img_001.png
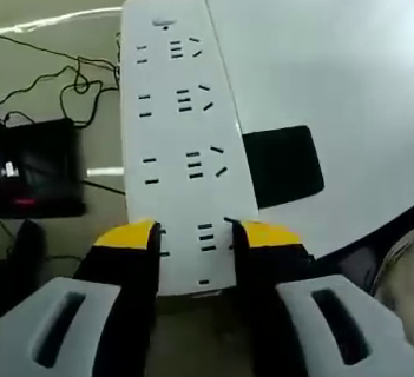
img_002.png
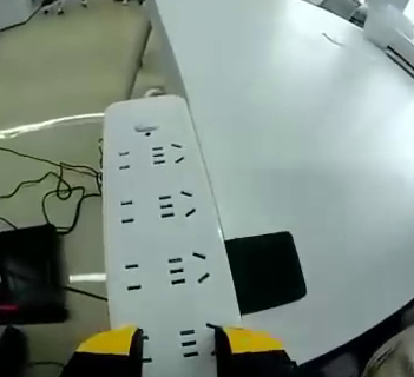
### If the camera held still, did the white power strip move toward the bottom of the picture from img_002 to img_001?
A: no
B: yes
A

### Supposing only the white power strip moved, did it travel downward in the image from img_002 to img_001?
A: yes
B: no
B

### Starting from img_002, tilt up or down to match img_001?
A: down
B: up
A

